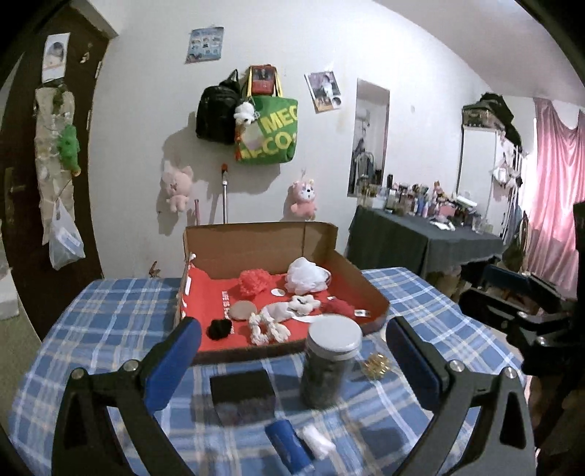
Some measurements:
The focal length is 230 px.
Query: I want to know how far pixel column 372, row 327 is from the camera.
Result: 0.377m
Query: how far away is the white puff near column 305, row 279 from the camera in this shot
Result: 0.481m
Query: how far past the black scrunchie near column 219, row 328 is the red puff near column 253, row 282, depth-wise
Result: 0.108m
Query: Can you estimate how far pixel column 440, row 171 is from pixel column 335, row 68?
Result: 1.297m
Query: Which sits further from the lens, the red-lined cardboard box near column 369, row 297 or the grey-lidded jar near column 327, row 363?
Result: the red-lined cardboard box
